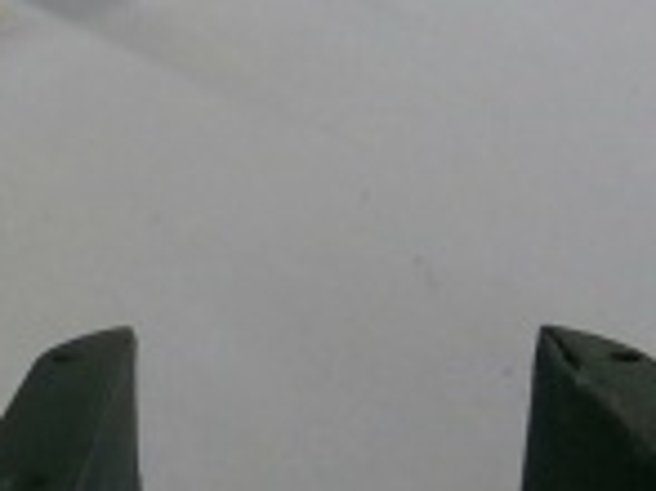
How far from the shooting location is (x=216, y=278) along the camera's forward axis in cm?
19.9

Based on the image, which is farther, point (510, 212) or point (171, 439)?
point (510, 212)

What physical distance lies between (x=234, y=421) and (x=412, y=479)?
0.110ft

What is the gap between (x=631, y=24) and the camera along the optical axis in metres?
0.278

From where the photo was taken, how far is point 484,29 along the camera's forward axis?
0.271m

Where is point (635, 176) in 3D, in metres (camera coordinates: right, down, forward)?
(0.070, -0.015, 0.233)

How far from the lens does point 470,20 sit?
27.4 centimetres

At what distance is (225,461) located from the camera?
0.168 metres

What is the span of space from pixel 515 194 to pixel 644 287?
3.6 centimetres

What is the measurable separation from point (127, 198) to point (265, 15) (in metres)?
0.079

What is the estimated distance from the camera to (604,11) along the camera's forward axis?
28.2 centimetres

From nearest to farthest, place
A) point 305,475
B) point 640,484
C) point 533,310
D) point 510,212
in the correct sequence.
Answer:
1. point 640,484
2. point 305,475
3. point 533,310
4. point 510,212

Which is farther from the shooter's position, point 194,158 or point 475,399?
point 194,158

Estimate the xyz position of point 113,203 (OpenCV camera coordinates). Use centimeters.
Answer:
(-4.7, -0.9, 21.2)

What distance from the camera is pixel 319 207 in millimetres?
216

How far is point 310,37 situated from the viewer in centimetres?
26.2

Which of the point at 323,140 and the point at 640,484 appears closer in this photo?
the point at 640,484

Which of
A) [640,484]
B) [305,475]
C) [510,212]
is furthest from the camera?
[510,212]

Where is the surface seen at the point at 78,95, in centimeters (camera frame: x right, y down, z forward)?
(-6.1, -3.6, 23.7)

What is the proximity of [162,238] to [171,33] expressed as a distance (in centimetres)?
7.6

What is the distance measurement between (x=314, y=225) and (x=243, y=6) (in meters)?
0.086

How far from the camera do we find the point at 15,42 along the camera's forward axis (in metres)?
0.250
